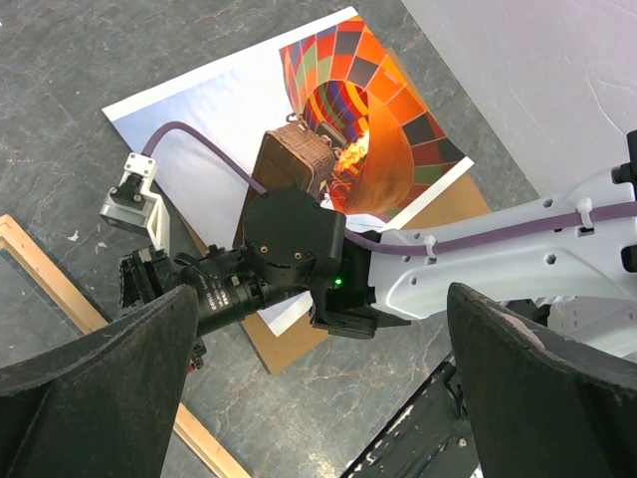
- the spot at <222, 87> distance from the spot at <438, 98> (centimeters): 34.1
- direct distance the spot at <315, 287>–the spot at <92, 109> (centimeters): 31.5
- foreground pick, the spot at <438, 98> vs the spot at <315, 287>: spot at <315, 287>
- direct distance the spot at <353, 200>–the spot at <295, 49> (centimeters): 22.1
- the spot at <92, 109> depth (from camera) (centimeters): 44.6
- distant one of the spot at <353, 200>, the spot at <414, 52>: spot at <414, 52>
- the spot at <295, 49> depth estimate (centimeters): 57.4
